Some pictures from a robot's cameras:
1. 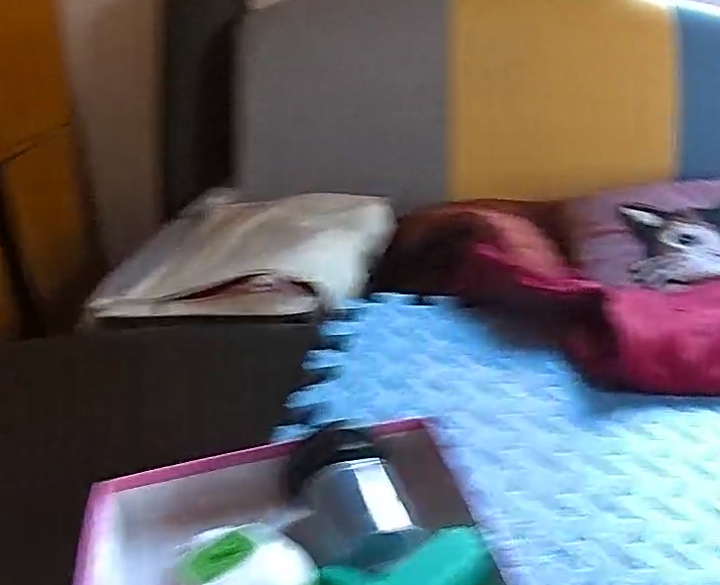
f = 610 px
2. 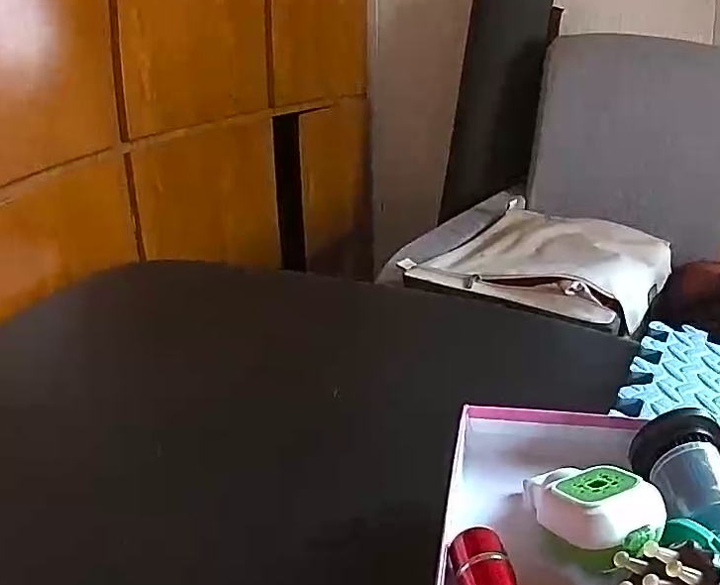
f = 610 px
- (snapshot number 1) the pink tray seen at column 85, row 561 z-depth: 24.6 centimetres
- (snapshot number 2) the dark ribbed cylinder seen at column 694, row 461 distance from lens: 27.3 centimetres
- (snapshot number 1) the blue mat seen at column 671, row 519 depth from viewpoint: 27.8 centimetres
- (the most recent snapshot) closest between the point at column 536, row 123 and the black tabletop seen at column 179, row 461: the black tabletop seen at column 179, row 461
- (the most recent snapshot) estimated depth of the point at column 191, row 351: 55.6 centimetres
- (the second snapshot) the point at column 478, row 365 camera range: 48.8 centimetres
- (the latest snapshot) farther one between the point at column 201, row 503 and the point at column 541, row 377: the point at column 541, row 377
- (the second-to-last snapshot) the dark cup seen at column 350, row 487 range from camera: 26.0 centimetres
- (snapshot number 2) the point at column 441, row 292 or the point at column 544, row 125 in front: the point at column 441, row 292
